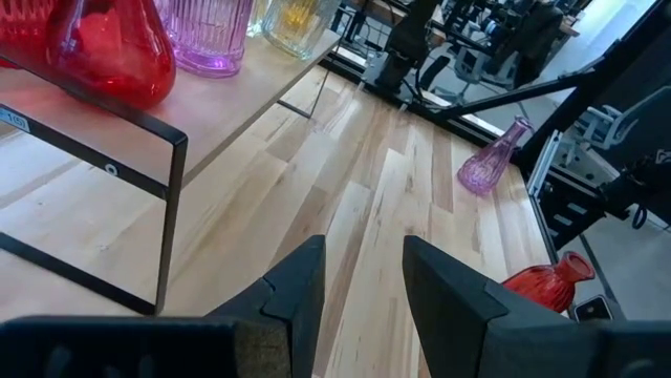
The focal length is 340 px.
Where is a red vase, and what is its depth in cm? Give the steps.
Pixel: (543, 282)
Endpoints: (542, 265), (564, 309)
Span in the image = sqrt((564 - 542)^2 + (309 - 265)^2) = 49 px
True span ≈ 5.5 cm
Depth = focal length * true span / span in the image = 340 * 5.5 / 49 = 38.2 cm
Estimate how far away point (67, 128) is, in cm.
18.9
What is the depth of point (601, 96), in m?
0.739
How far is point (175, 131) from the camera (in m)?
0.168
